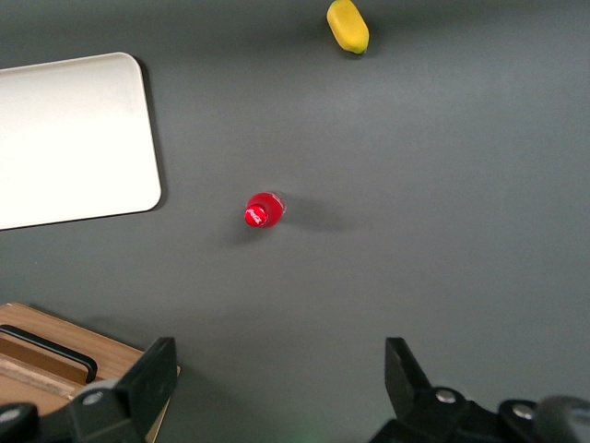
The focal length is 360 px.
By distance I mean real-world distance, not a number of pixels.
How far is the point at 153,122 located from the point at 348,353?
1.766 feet

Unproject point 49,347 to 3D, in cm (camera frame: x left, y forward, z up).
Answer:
(39.0, 54.9, -19.6)

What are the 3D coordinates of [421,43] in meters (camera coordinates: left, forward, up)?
(-0.204, 0.588, 0.297)

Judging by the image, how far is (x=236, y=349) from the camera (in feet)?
2.148

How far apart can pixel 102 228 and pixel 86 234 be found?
1.33 inches

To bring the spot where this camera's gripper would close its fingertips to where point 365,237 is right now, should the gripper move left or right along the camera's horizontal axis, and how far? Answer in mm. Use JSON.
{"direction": "right", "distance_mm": 127}

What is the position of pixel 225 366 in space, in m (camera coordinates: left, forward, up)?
(0.137, 0.659, -0.270)

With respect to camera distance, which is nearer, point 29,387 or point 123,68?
point 29,387

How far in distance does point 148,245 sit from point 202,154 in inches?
7.45

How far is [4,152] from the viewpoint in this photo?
61.9 cm

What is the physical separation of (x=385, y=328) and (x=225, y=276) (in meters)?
0.306

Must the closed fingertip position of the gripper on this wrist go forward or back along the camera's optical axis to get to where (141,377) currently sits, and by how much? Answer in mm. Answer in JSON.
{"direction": "back", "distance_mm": 41}

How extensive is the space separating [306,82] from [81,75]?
1.262 feet

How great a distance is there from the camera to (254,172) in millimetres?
617

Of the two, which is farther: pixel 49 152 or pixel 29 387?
pixel 49 152

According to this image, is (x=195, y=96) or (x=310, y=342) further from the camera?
(x=310, y=342)

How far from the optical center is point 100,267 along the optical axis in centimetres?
64.3

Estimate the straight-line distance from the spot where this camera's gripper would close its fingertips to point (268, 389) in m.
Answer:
0.573

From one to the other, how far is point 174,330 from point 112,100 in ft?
1.389

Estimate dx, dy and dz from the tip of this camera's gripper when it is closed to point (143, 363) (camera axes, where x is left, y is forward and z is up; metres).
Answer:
(0.044, -0.033, 0.005)

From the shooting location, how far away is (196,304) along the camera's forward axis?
0.646m

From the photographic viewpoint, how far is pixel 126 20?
0.591 meters

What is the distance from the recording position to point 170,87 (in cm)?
60.3

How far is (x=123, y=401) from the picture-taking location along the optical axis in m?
0.107

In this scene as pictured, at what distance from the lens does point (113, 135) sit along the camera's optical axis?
0.613 metres
